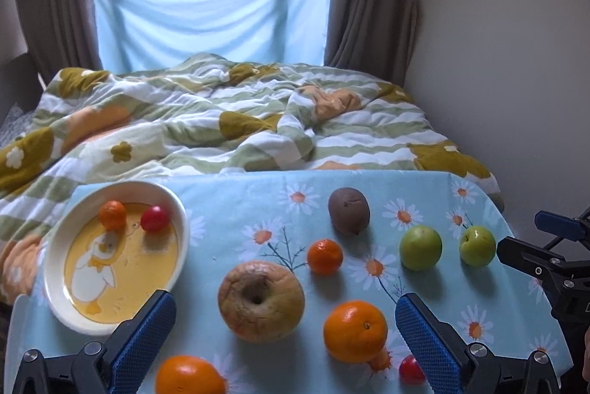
Can you estimate how wide the brown fruit @ (348,210) actually is? Report lengths in centimetres. About 4.8 centimeters.
How do the yellowish apple @ (261,301) and the red cherry tomato @ (154,218) compare, which is closer to the camera? The yellowish apple.
The small mandarin @ (324,257) — how wide is it in reality? Report lengths in centimetres. About 3.8 centimeters.
